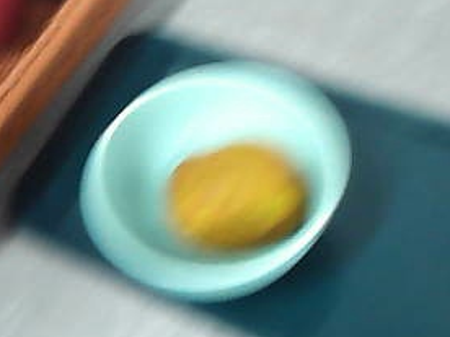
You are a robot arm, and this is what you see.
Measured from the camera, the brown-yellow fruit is 348 millimeters away.
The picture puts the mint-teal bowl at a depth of 366 millimeters.
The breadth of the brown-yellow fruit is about 69 millimeters.
